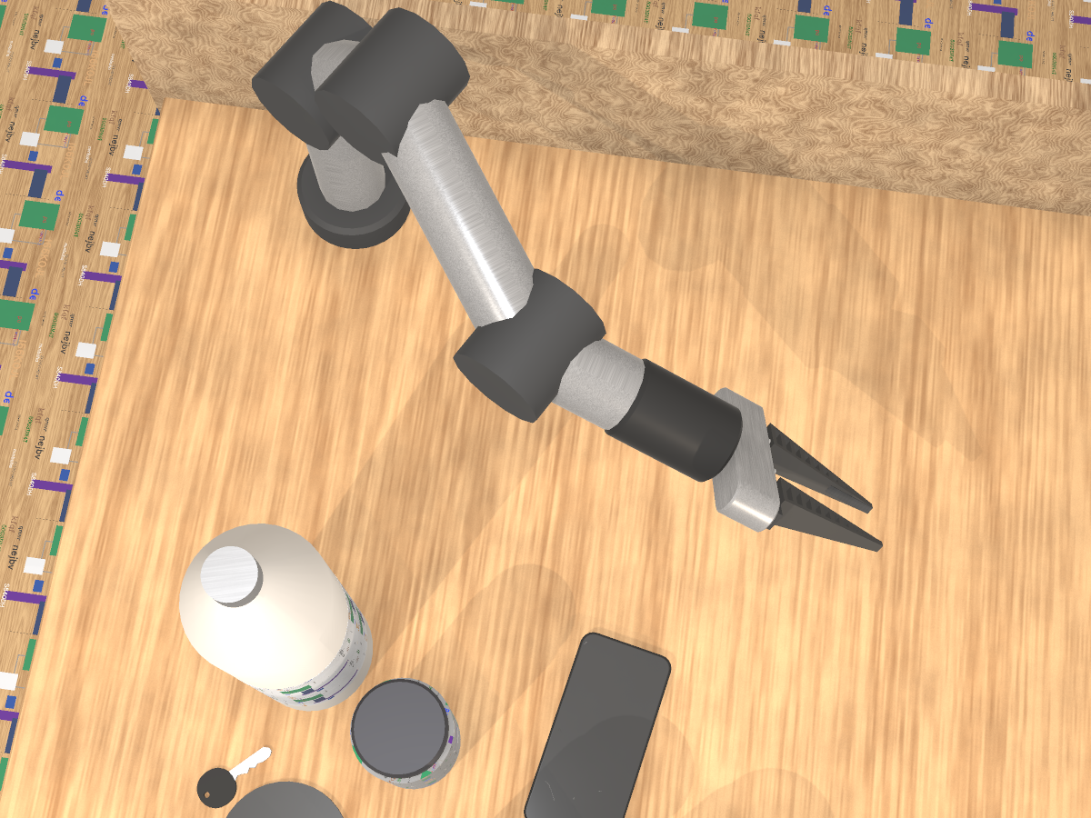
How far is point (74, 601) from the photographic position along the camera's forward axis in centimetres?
106.9

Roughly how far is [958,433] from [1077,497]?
0.328 ft

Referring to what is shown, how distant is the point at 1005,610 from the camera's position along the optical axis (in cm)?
107.6

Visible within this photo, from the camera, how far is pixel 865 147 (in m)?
1.110

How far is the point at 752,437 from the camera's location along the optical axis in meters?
0.963

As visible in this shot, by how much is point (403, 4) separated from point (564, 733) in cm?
53.1

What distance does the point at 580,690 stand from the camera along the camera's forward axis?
3.436 ft

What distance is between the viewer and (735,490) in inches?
35.82

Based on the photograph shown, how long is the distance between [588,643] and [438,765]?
6.71 inches

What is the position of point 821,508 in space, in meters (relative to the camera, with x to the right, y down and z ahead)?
(0.181, 0.065, 0.956)

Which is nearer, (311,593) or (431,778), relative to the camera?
(311,593)

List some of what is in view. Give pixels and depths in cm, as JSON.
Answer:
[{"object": "jar", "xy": [405, 733], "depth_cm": 91.8}]

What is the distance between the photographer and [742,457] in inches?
36.78

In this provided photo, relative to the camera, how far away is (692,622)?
3.512ft

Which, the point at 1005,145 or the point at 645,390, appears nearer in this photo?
the point at 645,390

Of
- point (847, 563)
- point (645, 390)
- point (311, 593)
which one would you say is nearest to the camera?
point (311, 593)

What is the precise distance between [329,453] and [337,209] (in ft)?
0.617

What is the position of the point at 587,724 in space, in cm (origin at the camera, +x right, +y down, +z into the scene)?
(3.0, 22.6, 104.0)
